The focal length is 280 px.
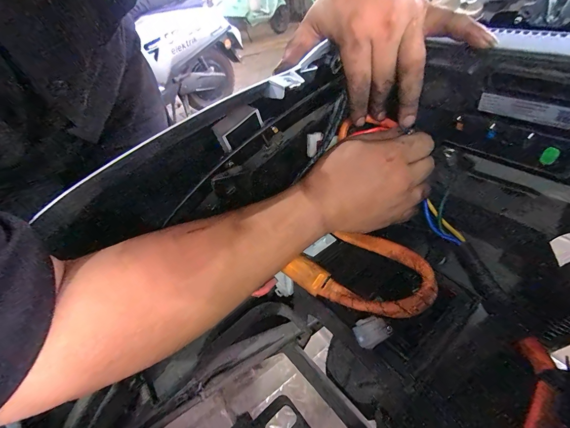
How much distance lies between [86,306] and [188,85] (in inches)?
79.99

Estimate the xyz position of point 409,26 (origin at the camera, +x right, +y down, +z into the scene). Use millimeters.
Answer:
(98, -148, 218)

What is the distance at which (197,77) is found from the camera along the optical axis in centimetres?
191.1

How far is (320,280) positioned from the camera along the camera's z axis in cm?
25.9

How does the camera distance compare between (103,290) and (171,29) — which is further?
(171,29)

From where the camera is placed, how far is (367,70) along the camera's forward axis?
23.6 cm

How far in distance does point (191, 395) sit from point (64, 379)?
1.037 ft

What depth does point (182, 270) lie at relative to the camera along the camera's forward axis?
0.195 m

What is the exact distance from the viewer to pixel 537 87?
19.3cm

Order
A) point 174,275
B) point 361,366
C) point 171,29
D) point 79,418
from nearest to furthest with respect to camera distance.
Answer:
point 174,275
point 79,418
point 361,366
point 171,29

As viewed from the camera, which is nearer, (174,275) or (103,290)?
(103,290)

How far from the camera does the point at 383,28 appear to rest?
21.8cm

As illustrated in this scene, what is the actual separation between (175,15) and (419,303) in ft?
6.746

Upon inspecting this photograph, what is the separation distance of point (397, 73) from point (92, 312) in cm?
28.4

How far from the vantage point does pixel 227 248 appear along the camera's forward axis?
21.3 centimetres

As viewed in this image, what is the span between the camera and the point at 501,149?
0.813 feet

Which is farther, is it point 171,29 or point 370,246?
point 171,29

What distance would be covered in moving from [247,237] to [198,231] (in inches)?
1.48

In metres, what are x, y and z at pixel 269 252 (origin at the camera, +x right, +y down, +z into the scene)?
(-0.012, 0.032, 0.228)

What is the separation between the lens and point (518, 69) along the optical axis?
19.7 centimetres

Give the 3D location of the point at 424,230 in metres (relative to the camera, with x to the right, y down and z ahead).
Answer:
(0.147, 0.017, 0.291)

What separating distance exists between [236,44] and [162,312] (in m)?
2.254

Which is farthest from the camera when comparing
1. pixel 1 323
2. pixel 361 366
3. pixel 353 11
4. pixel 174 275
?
pixel 361 366
